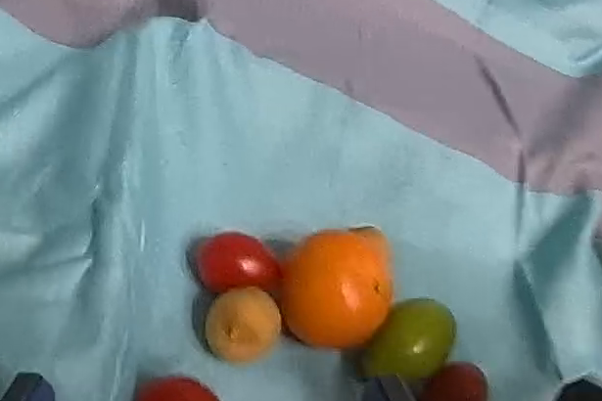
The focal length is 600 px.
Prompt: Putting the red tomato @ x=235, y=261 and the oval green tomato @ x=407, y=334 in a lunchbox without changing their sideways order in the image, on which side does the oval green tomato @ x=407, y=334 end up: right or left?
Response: Right

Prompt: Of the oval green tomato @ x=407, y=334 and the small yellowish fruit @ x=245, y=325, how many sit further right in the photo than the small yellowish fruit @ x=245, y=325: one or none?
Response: One

